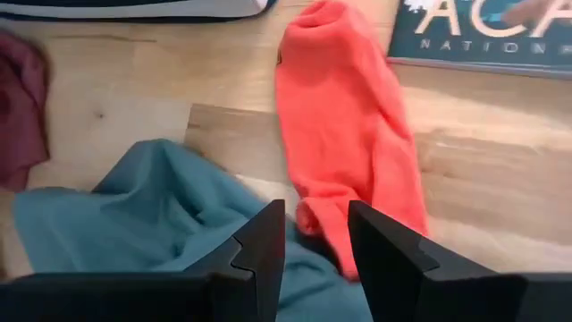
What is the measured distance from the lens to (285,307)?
147mm

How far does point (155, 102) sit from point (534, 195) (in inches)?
9.61

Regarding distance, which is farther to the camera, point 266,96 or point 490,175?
point 266,96

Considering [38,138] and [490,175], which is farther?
[38,138]

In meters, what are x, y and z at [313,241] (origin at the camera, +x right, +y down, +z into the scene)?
(0.012, 0.045, 0.162)

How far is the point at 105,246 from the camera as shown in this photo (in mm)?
161

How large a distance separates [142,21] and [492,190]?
0.27 m

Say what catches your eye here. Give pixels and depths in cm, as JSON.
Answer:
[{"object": "red sock", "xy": [348, 134], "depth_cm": 16.1}, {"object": "flat printed card", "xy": [483, 36], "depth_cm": 14.4}]

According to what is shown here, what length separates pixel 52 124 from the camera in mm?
258

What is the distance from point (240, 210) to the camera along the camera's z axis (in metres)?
0.18

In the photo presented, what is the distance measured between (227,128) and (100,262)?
0.11 metres

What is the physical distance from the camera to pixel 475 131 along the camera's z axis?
0.15 metres

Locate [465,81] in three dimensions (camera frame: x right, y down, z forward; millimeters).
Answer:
(92, -42, 151)

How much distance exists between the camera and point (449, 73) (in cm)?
15.4

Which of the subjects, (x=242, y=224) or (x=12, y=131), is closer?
(x=242, y=224)

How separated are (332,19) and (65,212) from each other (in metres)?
0.18

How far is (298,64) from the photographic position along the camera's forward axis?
0.17 m

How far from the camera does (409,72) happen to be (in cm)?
16.1
